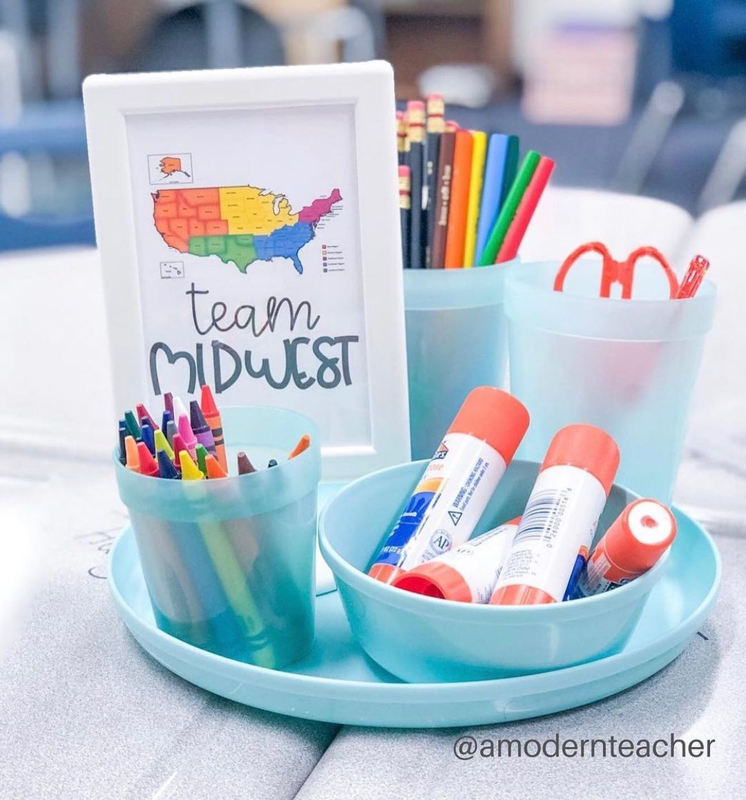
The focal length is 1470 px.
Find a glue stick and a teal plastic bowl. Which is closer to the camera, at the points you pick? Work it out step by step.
Glue stick: pixel (456, 482), depth ≈ 63.4 cm
Teal plastic bowl: pixel (458, 624), depth ≈ 55.9 cm
Compare the depths: 55.9 < 63.4
Closer to the camera: teal plastic bowl
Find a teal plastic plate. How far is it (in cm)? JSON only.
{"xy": [430, 707], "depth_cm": 56.9}
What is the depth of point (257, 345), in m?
0.710
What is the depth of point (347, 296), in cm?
71.0
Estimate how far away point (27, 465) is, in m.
0.822
